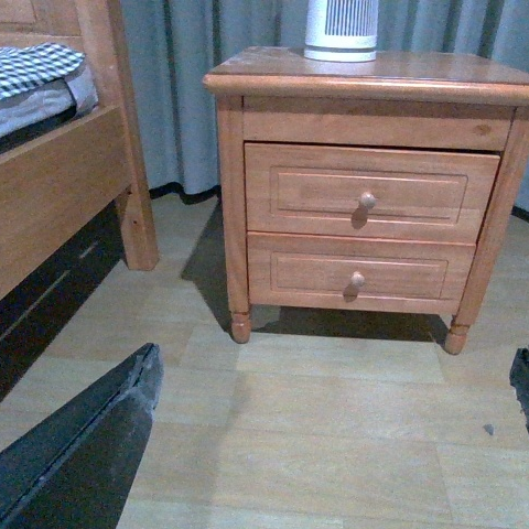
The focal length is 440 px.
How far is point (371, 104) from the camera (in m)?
0.59
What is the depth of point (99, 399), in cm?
7.9
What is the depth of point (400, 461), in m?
0.63
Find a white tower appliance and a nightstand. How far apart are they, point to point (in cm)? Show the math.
White tower appliance: at (342, 27), depth ~ 68.5 cm
Nightstand: at (370, 175), depth ~ 64.5 cm
Difference across the image ~ 24.6 cm
Depth difference = 68.5 - 64.5 = 4.0 cm
Straight-line distance = sqrt(difference across the image**2 + depth difference**2) = sqrt(24.6**2 + 4.0**2) = 24.9 cm
